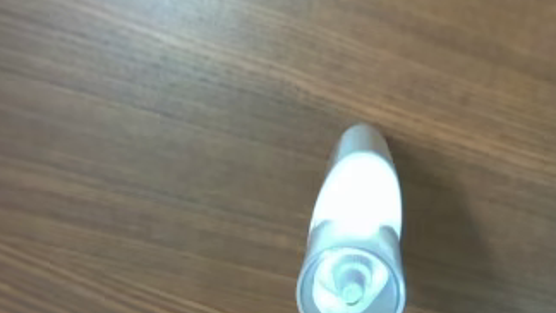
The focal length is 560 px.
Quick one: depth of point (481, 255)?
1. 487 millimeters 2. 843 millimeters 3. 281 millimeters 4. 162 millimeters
3.
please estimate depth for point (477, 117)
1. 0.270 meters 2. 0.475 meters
1.
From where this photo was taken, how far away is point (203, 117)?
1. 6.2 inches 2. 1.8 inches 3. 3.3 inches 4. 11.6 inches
4.
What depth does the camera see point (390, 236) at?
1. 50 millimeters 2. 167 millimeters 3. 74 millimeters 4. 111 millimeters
2.
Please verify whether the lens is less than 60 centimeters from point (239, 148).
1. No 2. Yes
2.
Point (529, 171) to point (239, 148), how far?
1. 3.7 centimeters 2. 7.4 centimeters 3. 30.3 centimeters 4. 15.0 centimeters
4.
